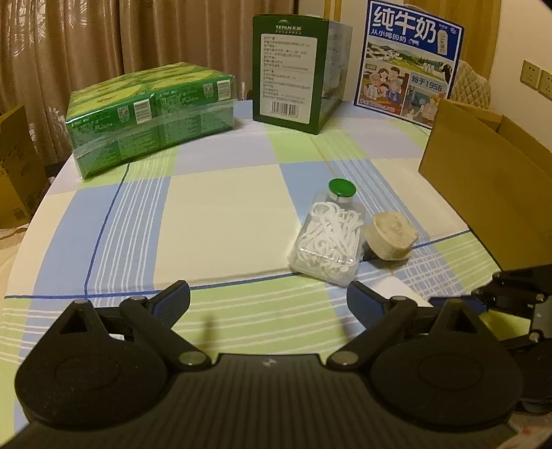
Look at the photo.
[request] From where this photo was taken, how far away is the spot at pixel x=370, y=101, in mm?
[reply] Close to 552 millimeters.
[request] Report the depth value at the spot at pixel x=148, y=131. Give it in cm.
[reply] Roughly 32.5 centimeters from the viewpoint.
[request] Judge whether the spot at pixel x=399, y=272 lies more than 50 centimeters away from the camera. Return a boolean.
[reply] False
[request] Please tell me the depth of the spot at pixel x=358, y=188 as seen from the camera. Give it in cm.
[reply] Approximately 32.4 centimeters.
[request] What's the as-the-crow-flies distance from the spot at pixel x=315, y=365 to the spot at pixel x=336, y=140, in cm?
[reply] Roughly 41.3 centimeters.
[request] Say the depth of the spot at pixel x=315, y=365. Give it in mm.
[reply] The camera is 59 millimeters from the spot at pixel x=315, y=365.
